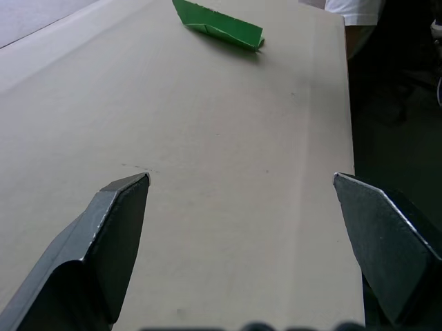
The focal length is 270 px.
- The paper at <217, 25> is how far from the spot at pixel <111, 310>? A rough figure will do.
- approx. 380 millimeters
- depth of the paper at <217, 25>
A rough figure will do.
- approx. 371 millimeters
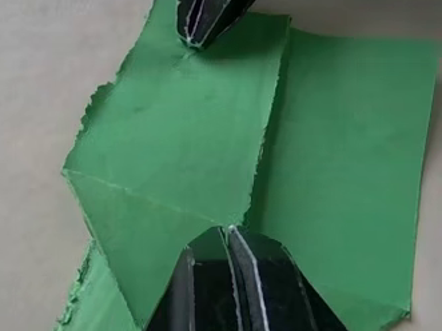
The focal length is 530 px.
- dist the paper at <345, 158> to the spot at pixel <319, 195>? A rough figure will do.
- approx. 14 millimeters
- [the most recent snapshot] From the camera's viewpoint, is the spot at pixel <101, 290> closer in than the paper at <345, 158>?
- yep
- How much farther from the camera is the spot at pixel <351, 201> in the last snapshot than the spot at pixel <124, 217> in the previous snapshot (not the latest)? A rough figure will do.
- 53 millimeters
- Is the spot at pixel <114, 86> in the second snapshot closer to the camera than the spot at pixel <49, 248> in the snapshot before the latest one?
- nope
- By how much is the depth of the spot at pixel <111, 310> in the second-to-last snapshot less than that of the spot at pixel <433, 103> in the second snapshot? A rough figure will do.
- 85 millimeters
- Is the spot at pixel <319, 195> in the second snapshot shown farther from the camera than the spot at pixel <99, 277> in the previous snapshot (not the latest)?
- yep
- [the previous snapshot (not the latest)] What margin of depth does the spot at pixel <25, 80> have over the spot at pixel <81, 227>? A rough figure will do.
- approx. 186 millimeters
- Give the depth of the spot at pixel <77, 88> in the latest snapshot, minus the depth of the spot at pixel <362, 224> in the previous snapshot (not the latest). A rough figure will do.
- 51 millimeters
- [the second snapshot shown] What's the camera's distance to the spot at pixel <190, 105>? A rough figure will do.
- approx. 134 millimeters
